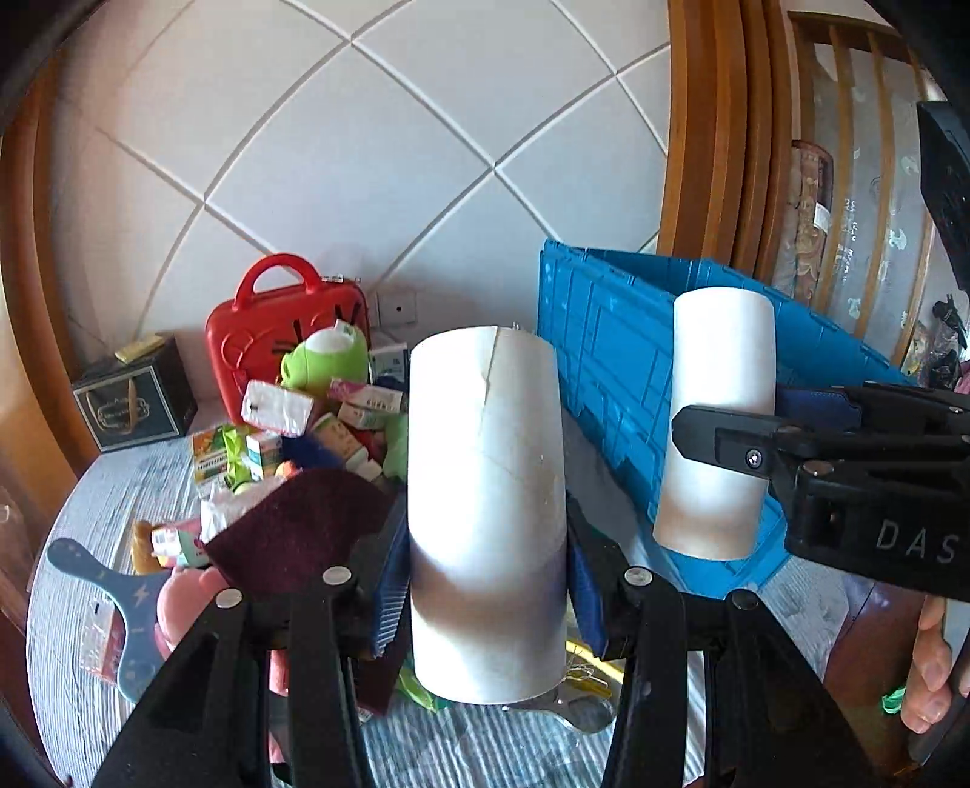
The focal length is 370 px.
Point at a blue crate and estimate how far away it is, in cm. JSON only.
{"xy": [613, 376], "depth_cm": 47.5}
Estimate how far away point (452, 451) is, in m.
0.102
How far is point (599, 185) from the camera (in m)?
0.711
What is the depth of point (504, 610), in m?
0.090
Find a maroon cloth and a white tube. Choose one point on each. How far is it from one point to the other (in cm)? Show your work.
Maroon cloth: pixel (291, 534), depth: about 27.5 cm
White tube: pixel (485, 516), depth: about 9.6 cm
Gap in the image plane: about 18.3 cm
Depth gap = 27.5 - 9.6 = 17.9 cm
Distance = sqrt(gap in the image plane^2 + depth gap^2) = sqrt(18.3^2 + 17.9^2) = 25.6 cm
